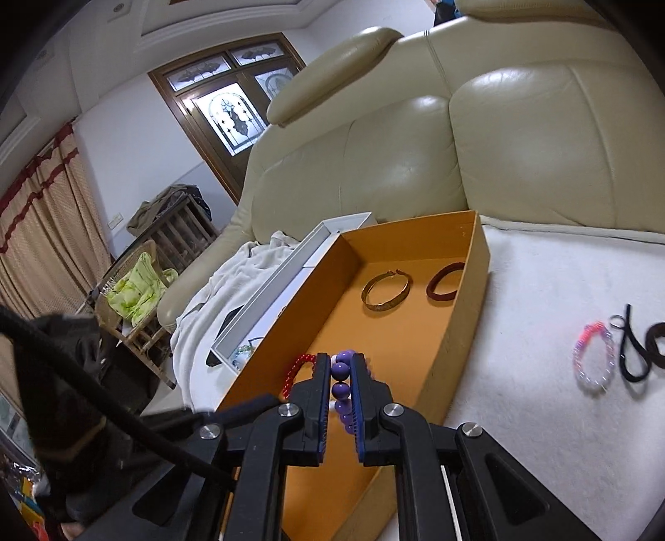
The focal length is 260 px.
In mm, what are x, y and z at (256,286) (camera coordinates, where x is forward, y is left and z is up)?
(560, 181, 15)

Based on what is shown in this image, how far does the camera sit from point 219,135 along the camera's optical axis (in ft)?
7.807

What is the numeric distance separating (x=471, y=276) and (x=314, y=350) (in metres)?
0.202

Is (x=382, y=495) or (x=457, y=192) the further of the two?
(x=457, y=192)

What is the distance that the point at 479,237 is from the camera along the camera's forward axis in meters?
0.211

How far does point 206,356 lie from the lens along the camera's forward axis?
47.1 cm

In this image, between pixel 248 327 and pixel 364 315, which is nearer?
pixel 364 315

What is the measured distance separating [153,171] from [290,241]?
2.460 m

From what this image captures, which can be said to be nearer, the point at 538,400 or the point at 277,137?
the point at 538,400

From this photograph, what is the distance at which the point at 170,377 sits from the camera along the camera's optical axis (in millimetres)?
1384

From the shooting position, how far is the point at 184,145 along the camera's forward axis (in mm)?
2098

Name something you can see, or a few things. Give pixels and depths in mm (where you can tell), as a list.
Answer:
- dark red bangle [444, 281]
- white tray [291, 266]: 479 mm
- gold bangle [386, 291]
- purple bead bracelet [341, 389]
- orange box [460, 317]: 172 mm

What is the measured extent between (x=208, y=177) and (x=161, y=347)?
6.283 ft

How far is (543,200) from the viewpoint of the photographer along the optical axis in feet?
0.771

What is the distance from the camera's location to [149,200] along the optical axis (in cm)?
195.6

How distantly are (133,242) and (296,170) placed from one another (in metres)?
1.691

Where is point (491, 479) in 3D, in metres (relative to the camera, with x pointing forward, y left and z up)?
(0.044, -0.041, -0.049)

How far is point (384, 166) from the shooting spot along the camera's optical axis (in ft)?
1.402
